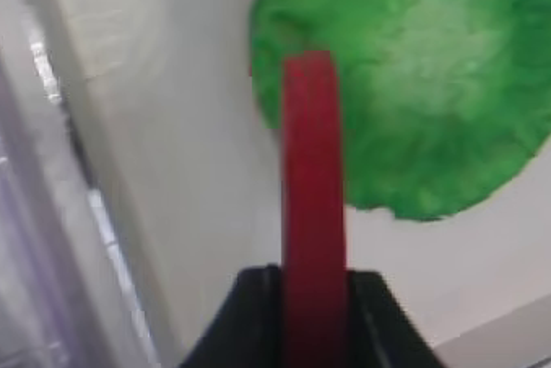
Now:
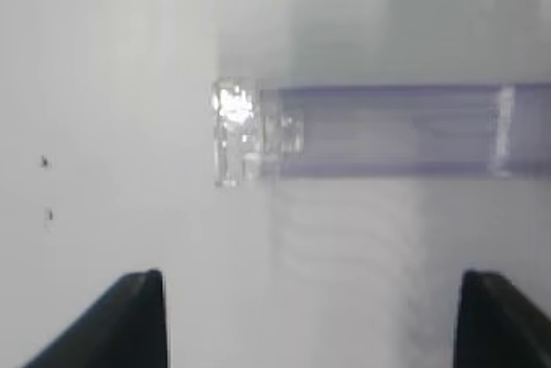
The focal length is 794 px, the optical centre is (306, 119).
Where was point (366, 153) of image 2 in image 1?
out of view
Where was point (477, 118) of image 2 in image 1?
out of view
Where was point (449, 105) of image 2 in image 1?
out of view
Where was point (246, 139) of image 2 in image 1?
out of view
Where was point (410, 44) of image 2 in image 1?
out of view
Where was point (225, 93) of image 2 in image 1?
out of view
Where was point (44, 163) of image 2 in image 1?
out of view
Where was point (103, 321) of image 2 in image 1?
on the gripper
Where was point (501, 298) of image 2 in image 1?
on the gripper
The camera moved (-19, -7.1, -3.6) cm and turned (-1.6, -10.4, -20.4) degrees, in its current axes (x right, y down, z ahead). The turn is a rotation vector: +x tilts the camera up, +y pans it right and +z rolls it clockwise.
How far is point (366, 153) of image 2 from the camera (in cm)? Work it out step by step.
In image 1: out of view, so can't triangulate
Estimated depth ≈ 28.8 cm
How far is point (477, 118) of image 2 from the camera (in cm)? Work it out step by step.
In image 1: out of view, so can't triangulate
Estimated depth ≈ 28.6 cm
